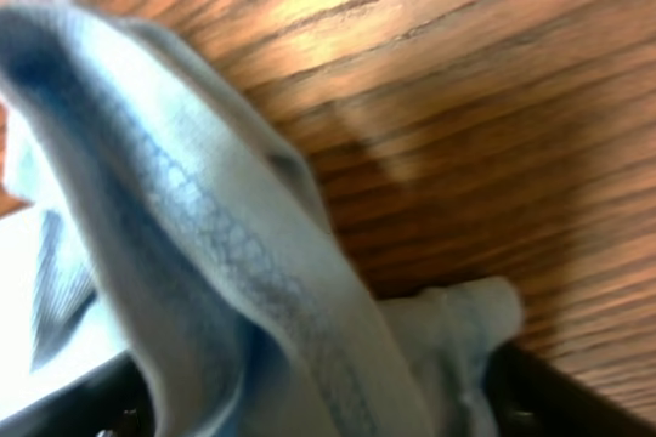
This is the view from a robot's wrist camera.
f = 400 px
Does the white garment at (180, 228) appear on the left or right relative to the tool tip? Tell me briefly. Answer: It's left for the white garment at (180, 228).
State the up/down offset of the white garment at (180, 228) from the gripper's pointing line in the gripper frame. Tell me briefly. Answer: Moving 3.6cm up aligns it.
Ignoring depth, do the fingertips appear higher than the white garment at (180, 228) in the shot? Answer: No.
